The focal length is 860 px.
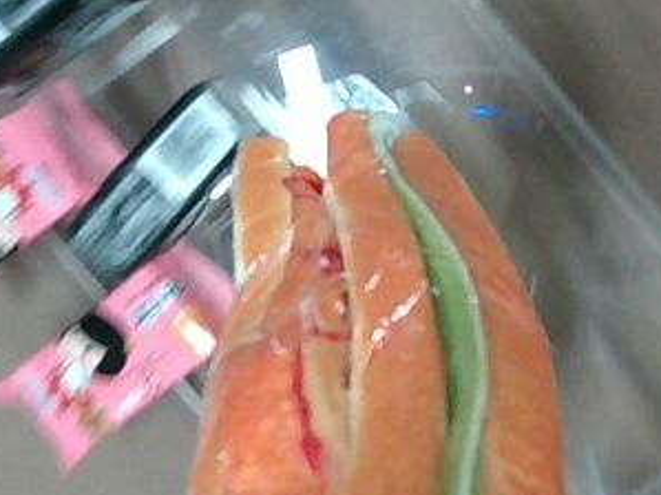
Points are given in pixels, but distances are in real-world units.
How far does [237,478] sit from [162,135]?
184 mm

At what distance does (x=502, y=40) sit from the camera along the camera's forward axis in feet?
1.290

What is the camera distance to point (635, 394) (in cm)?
40.8

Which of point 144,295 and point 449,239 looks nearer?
point 449,239

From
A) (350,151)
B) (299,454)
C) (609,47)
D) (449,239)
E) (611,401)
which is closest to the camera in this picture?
(299,454)

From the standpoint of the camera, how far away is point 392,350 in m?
0.129

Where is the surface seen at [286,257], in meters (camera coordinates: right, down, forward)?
(-0.007, 0.002, 0.153)

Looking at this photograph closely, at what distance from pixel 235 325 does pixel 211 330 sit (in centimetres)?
24.4

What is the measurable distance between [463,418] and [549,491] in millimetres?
16

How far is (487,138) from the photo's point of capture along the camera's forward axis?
40.1 centimetres

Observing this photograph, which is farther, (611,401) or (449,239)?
(611,401)

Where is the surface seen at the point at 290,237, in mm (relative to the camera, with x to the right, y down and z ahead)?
(-7, -2, 157)

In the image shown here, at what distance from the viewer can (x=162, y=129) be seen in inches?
11.34

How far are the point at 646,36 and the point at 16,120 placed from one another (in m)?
0.284

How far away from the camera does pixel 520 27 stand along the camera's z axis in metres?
0.390

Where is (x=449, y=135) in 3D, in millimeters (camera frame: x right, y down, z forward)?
(57, -53, 402)

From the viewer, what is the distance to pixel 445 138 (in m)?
0.403

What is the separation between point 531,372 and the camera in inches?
5.12

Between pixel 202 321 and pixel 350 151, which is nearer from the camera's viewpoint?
pixel 350 151

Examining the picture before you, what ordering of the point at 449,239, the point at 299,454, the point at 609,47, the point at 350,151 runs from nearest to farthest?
the point at 299,454, the point at 449,239, the point at 350,151, the point at 609,47

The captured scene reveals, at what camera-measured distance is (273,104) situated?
0.293 meters

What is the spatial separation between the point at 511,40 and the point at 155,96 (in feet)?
0.556

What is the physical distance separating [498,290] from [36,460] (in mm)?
410
